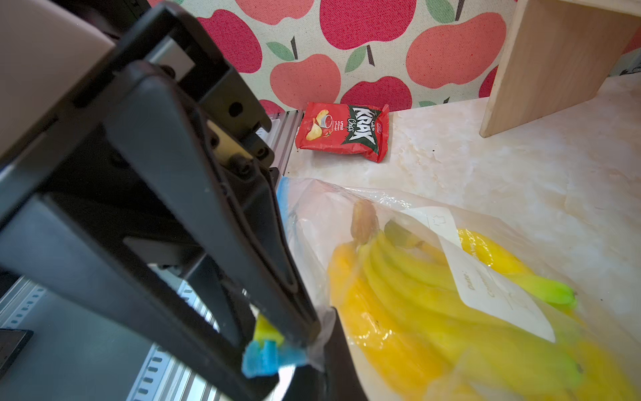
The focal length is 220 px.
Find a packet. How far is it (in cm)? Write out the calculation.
Pixel: (339, 128)
Opposite edges: (302, 119), (388, 134)
Apparent span = √((388 - 302)² + (134 - 119)²) = 87 px
Real span ≈ 19.0 cm
Distance = focal length · real span / apparent span = 220 · 19.0 / 87 = 48.0 cm
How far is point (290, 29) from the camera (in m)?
0.493
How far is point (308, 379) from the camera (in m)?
0.062
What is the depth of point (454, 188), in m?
0.365
